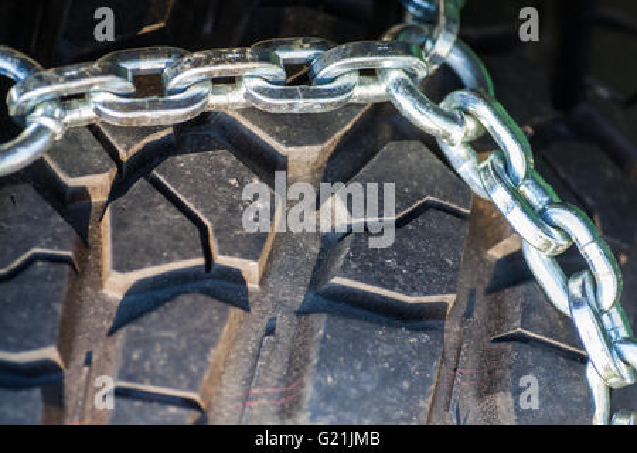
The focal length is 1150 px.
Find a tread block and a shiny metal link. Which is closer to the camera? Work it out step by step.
Tread block: pixel (412, 245), depth ≈ 36.6 cm
Shiny metal link: pixel (67, 85), depth ≈ 33.2 cm
Comparison: 33.2 < 36.6
Closer: shiny metal link
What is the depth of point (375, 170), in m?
0.377
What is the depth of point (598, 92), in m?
0.472
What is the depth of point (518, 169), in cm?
35.5
